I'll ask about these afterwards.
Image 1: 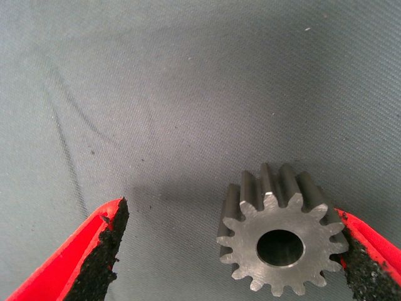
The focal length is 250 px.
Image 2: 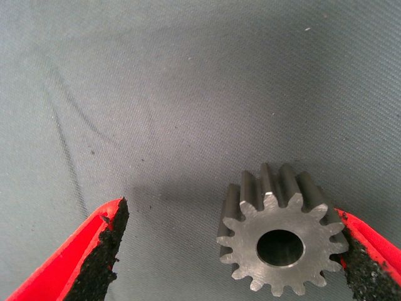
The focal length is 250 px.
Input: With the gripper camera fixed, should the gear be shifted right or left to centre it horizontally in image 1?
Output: Left
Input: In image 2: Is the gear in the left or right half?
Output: Right
